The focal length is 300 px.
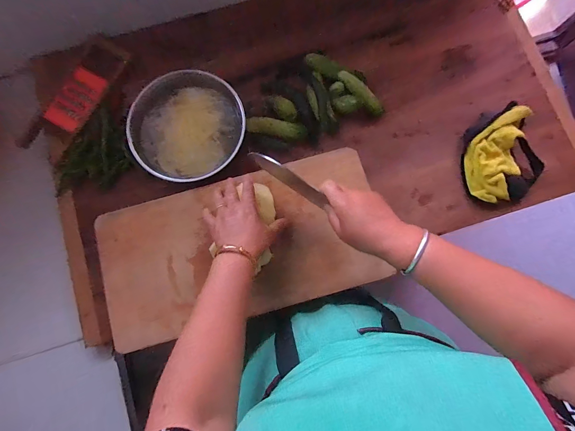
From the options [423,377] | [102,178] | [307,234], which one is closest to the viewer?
[423,377]

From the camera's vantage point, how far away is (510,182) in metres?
0.57

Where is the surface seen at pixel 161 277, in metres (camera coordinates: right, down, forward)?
(-0.210, 0.103, 0.505)

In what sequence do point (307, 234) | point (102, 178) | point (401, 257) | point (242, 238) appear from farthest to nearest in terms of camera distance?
point (102, 178) → point (307, 234) → point (242, 238) → point (401, 257)

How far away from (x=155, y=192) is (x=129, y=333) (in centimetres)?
27.0

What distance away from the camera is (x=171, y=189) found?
623 millimetres

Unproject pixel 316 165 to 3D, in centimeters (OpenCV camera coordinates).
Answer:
(5.1, -8.8, 53.3)

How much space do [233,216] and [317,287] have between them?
0.18 metres

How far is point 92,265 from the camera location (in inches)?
22.63

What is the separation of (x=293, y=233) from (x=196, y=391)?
27.6cm

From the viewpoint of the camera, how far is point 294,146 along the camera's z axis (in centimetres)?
57.8

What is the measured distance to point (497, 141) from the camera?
559 mm

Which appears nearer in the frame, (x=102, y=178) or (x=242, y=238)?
(x=242, y=238)

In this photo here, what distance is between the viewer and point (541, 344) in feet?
0.88

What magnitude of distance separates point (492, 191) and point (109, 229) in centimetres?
68.9

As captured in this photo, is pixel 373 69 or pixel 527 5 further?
pixel 527 5

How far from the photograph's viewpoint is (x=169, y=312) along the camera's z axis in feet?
1.62

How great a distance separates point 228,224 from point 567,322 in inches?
14.92

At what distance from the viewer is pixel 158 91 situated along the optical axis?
1.823ft

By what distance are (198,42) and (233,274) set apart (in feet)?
1.72

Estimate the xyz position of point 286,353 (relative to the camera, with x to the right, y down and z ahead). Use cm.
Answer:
(-0.2, 18.8, 41.1)

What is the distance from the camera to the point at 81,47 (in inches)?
23.00
